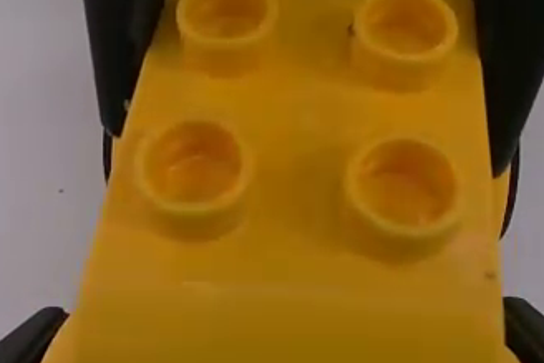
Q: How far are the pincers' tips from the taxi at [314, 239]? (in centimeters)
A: About 4.7 cm.
